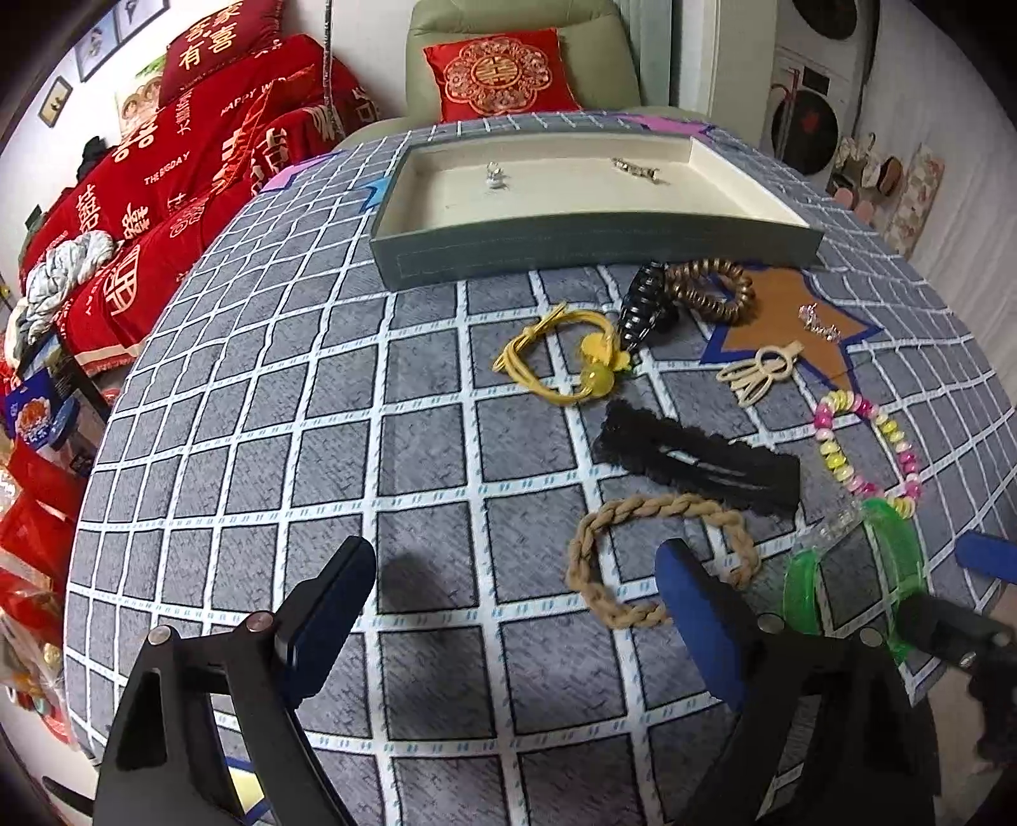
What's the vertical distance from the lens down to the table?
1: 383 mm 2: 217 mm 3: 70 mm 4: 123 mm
4

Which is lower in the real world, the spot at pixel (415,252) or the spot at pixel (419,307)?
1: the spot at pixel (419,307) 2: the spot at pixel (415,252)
1

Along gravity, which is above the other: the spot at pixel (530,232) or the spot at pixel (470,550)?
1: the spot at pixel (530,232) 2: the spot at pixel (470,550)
1

